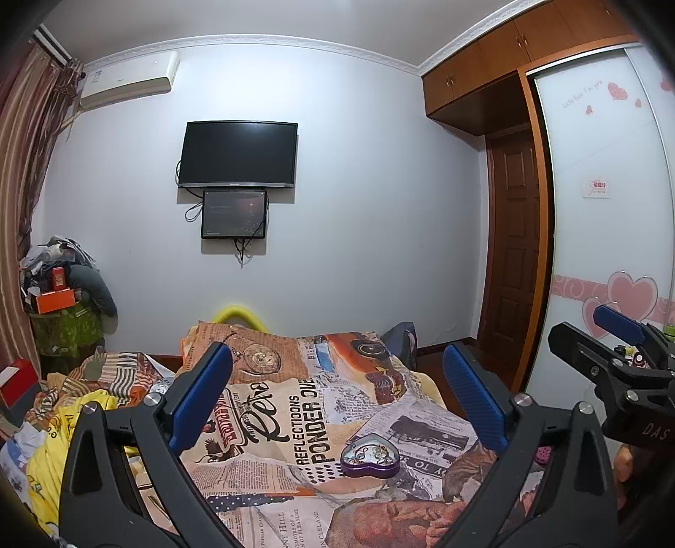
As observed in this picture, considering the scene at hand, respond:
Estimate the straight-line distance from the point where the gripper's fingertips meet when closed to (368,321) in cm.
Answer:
176.9

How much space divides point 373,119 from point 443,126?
69.8 centimetres

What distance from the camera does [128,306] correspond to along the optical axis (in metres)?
1.296

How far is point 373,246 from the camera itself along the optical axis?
5.871ft

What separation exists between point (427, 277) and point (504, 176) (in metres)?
1.151

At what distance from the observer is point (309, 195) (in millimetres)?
1607

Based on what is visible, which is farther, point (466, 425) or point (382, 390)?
point (382, 390)

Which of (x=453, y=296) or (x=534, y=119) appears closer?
(x=534, y=119)

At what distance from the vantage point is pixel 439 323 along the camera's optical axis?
6.855ft

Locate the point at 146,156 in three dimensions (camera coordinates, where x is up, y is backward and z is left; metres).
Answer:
(0.753, -1.218, 1.247)

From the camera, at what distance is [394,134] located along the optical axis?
1.735m

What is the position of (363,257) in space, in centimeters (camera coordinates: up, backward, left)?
(9.8, -177.8, -17.5)

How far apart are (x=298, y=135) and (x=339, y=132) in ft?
0.935

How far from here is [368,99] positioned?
1635mm

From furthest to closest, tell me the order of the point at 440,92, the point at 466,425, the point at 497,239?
the point at 497,239, the point at 440,92, the point at 466,425

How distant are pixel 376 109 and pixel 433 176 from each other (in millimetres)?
698

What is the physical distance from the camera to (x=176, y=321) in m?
1.427

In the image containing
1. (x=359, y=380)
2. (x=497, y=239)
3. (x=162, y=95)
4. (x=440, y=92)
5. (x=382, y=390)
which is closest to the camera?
(x=382, y=390)

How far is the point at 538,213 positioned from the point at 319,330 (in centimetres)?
187.5

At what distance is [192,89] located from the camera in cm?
123.7

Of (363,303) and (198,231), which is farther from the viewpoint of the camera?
(363,303)

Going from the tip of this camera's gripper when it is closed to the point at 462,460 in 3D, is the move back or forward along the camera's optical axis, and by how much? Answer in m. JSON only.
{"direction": "forward", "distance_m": 0.202}

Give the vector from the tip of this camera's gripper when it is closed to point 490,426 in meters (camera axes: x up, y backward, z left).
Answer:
(-0.019, 0.064, -0.053)

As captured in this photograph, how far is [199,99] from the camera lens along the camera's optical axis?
50.02 inches

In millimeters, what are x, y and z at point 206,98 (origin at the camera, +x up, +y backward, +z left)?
(1162, -1285, 888)

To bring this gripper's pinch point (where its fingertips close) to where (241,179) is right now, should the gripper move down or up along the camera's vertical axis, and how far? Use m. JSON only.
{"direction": "up", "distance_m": 0.584}

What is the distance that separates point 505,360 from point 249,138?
256.7 centimetres
